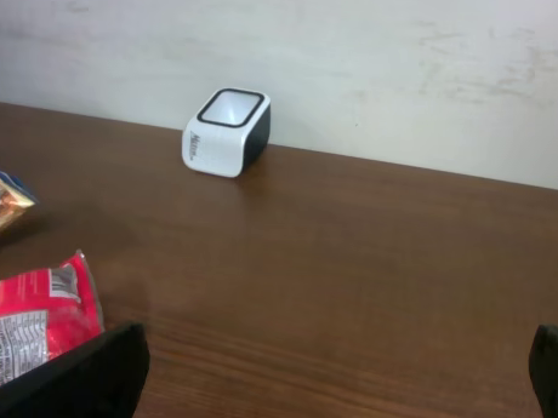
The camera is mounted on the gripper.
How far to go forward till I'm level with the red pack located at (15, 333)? 11.2 centimetres
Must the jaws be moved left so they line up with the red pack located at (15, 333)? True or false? true
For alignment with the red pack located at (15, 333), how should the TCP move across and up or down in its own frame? 20.0 centimetres to the left; 10.6 centimetres down
